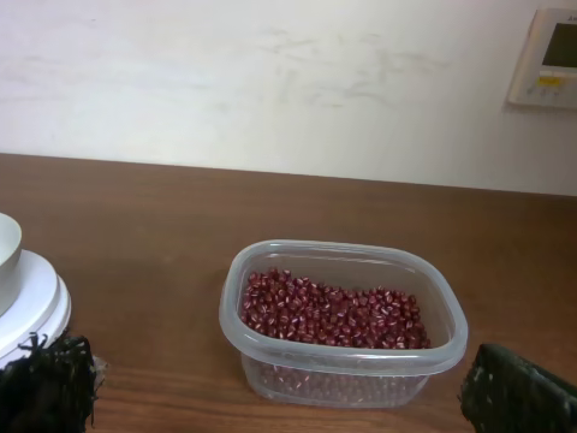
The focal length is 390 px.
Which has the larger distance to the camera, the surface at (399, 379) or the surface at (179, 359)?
the surface at (179, 359)
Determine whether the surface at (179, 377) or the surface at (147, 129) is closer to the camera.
the surface at (179, 377)
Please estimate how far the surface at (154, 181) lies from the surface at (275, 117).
202 millimeters
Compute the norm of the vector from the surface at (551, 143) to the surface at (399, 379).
537 millimeters
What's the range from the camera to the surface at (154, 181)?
567 millimeters
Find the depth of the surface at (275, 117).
585 millimeters
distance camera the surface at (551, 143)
604 millimeters
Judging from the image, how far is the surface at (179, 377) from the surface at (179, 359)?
17 millimeters
